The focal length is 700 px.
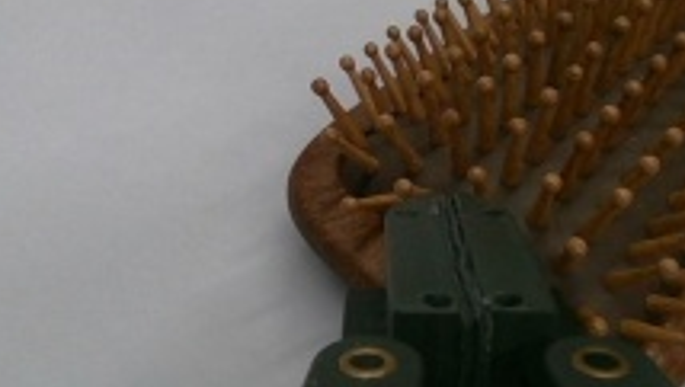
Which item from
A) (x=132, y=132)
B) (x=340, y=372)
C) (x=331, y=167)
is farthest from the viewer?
(x=132, y=132)

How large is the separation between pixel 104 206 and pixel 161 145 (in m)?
0.020

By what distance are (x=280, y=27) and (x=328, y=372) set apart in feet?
0.455

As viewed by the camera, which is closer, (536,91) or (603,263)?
(603,263)

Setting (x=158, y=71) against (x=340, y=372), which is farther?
(x=158, y=71)

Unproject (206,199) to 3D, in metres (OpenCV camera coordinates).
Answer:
(-0.029, 0.001, 0.152)

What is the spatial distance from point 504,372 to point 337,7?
0.143 meters

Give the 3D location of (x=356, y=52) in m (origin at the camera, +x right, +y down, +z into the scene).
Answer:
(0.004, -0.037, 0.186)

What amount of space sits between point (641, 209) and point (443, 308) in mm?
64

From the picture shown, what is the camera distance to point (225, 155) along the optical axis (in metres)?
0.161

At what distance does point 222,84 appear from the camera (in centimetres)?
17.7

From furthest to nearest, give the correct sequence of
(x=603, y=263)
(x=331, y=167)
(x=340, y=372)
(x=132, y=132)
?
(x=132, y=132) → (x=331, y=167) → (x=603, y=263) → (x=340, y=372)

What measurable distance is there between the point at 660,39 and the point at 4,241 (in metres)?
0.153

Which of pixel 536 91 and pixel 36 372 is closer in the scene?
pixel 36 372

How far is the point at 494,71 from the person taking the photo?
154mm

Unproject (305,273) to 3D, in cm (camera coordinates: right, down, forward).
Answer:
(-0.7, 1.6, 13.7)

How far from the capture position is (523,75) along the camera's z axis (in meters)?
0.149

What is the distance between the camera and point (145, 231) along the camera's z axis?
0.147 meters

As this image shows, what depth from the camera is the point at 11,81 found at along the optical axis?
0.573ft

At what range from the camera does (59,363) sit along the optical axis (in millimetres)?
127

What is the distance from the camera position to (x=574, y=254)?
10.8cm

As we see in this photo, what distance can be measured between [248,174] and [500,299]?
0.090m

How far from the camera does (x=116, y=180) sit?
15.5 cm
